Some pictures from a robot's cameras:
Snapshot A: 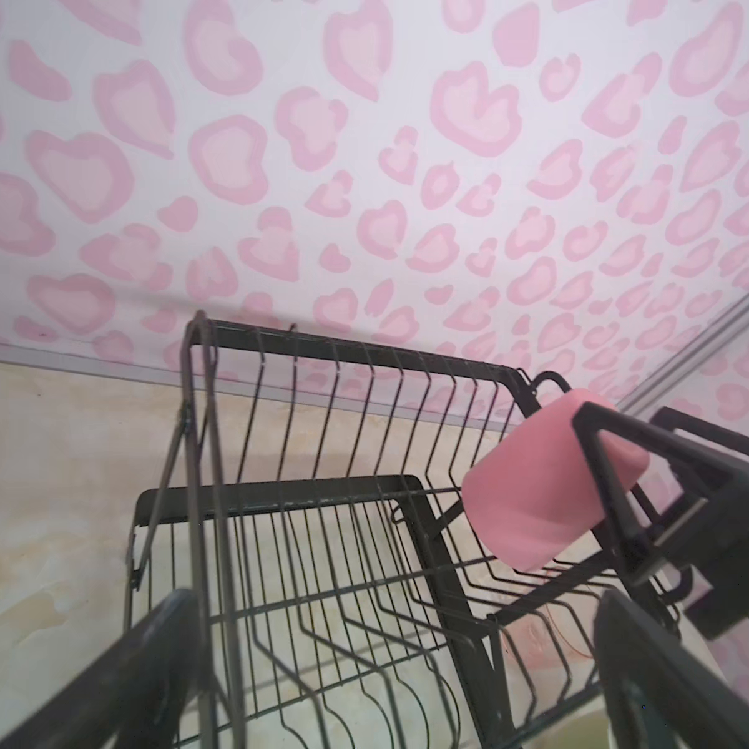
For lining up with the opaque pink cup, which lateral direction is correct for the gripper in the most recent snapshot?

right

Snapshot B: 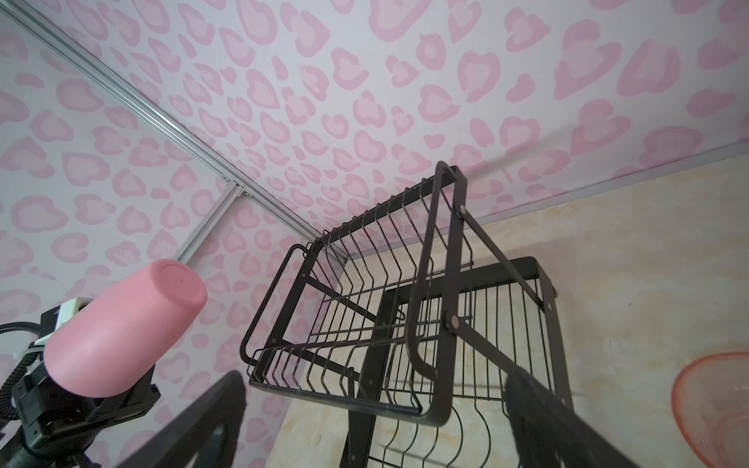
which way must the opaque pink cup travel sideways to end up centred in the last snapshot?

right

